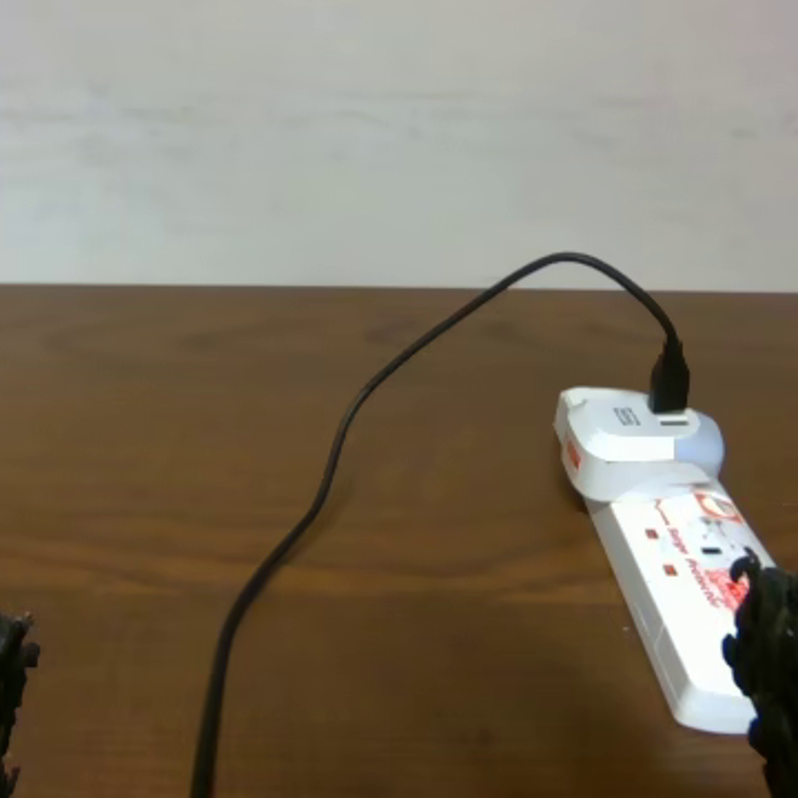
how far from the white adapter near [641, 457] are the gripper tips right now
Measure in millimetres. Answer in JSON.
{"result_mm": 264}

